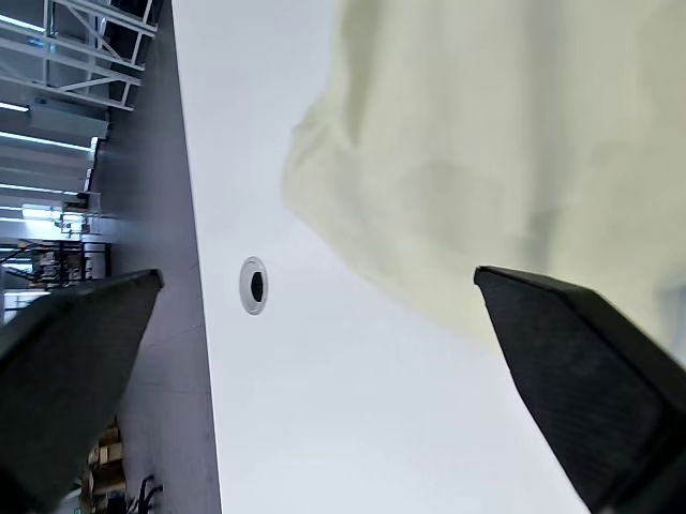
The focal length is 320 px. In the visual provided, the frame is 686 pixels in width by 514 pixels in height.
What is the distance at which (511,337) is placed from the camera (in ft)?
0.264

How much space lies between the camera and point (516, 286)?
0.254 feet

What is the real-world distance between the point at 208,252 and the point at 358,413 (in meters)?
0.333

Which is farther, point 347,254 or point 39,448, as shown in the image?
point 347,254

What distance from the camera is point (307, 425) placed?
0.970 feet

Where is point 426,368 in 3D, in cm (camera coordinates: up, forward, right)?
(-6.1, 20.6, 5.3)

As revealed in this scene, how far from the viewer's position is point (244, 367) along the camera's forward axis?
384 mm

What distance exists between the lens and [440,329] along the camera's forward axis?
0.198 metres

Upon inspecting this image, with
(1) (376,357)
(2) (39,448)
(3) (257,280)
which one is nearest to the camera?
(2) (39,448)

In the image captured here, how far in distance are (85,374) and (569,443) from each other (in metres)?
0.098

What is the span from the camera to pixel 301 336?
1.006 ft

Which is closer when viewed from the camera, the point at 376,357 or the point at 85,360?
the point at 85,360

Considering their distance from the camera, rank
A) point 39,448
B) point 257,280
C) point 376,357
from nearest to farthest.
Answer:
point 39,448 → point 376,357 → point 257,280

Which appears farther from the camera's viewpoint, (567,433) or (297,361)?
(297,361)

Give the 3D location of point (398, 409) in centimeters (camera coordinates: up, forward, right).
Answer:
(-9.4, 22.1, 3.7)

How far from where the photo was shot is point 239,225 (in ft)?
1.339

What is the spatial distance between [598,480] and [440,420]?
15.4 centimetres

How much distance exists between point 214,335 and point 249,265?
13.0cm

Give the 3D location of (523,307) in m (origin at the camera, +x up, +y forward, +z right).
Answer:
(-0.008, 0.075, 0.041)

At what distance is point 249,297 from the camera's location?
38.4 cm

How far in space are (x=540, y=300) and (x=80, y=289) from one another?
0.098m

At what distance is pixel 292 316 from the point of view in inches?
12.55

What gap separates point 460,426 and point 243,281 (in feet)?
0.953
